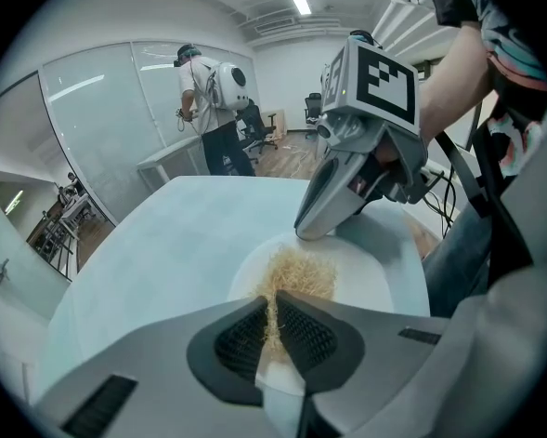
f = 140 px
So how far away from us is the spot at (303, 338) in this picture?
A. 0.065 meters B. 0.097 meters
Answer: A
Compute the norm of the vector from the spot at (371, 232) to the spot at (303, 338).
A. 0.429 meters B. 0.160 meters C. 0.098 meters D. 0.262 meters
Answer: B
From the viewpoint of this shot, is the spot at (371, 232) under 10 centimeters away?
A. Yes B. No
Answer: B
